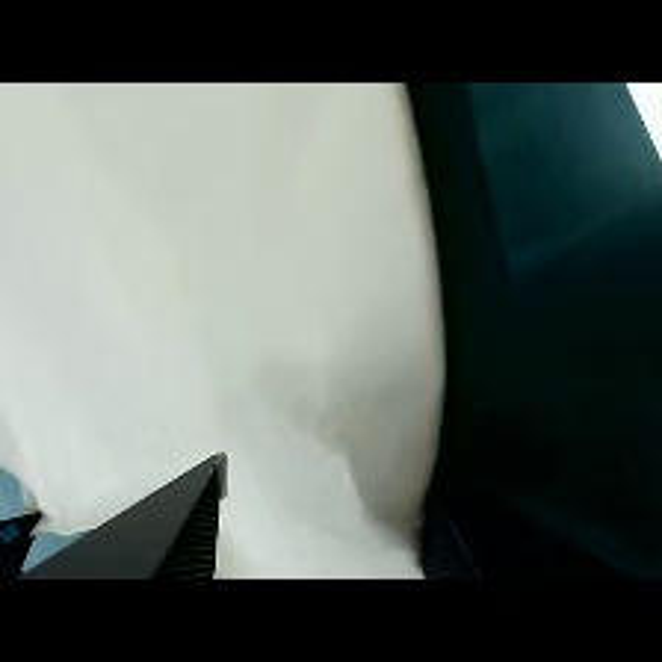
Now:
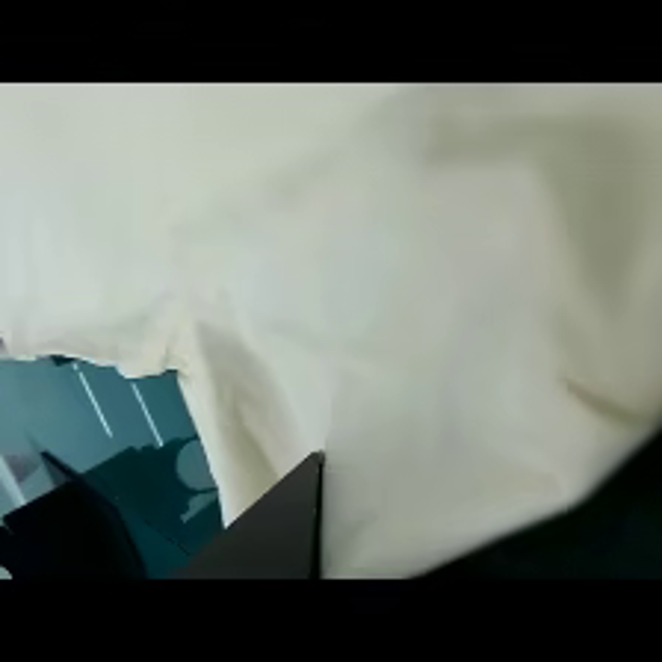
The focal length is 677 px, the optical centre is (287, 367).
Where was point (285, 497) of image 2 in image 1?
on the gripper
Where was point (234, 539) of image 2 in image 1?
on the gripper
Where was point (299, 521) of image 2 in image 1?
on the gripper
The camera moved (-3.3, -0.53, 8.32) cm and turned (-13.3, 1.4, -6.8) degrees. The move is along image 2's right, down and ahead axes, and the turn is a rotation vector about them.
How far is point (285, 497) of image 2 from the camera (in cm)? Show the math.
Match in image 1: it moves with the camera, so can't triangulate
Depth ≈ 13.6 cm
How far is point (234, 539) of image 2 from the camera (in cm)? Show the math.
Match in image 1: it moves with the camera, so can't triangulate
Depth ≈ 11.7 cm
